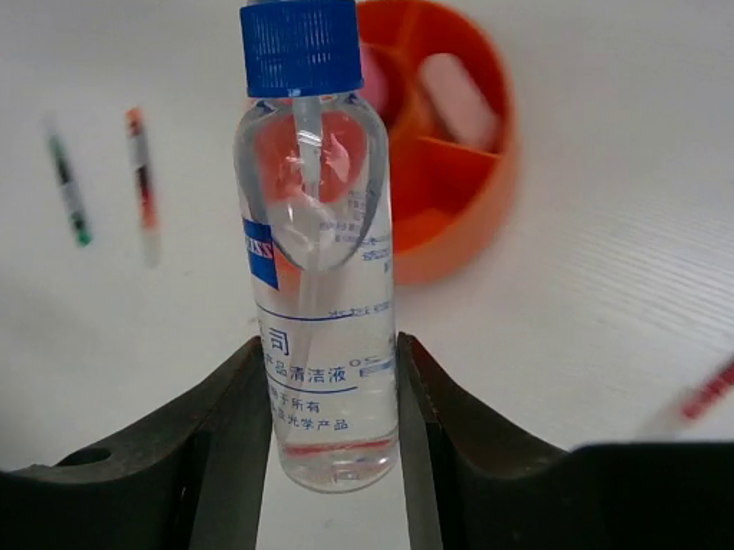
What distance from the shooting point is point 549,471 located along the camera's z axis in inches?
1.57

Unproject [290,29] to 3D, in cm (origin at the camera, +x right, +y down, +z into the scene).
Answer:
(-1.4, -4.5, 10.2)

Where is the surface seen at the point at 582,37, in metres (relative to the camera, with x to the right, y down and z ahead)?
(0.138, -0.152, 0.362)

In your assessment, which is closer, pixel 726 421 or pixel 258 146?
pixel 258 146

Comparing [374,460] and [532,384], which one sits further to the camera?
[532,384]

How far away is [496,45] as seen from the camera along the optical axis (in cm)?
38.0

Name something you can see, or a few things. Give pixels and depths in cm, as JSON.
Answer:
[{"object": "orange organiser", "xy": [476, 234], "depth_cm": 29.1}, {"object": "blue-capped bottle", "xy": [318, 249], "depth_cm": 11.2}]

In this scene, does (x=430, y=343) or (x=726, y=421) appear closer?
(x=726, y=421)

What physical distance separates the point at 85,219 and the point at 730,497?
51.2 cm

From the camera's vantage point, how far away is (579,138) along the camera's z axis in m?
0.349

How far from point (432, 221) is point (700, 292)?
15.2cm

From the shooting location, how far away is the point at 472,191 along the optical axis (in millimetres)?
309

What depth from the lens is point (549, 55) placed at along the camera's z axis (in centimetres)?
36.7

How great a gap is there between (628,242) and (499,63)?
0.133m

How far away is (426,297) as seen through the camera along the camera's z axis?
36.1cm

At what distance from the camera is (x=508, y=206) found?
1.122ft

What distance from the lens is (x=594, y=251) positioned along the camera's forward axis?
33.3 centimetres

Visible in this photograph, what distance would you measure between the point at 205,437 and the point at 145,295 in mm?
383
